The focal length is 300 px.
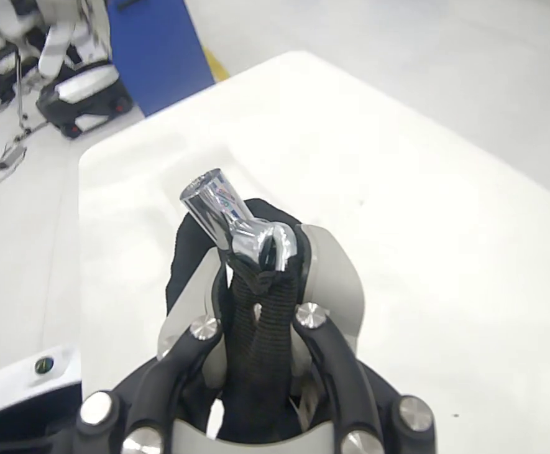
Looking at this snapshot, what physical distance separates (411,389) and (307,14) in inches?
131.63

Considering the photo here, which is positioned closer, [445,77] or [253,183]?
[253,183]

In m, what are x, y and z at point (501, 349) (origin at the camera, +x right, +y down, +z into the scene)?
(0.201, 0.108, 0.269)

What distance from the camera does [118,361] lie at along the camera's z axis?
32.2cm

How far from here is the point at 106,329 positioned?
0.352 metres

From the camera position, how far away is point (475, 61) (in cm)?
185.7

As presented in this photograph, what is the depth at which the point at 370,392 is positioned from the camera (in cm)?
6.9

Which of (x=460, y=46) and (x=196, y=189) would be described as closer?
(x=196, y=189)

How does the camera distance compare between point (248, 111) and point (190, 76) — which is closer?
point (248, 111)

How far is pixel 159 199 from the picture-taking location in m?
0.496

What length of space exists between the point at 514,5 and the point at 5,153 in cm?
409.7

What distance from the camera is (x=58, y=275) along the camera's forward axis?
1.353 meters

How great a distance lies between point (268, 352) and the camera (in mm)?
92

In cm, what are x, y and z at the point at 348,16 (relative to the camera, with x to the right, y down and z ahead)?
(62.2, -175.9, 265.0)

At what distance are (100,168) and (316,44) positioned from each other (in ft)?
7.621

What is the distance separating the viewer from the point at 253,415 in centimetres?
9.0

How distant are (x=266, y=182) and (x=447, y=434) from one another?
0.362m
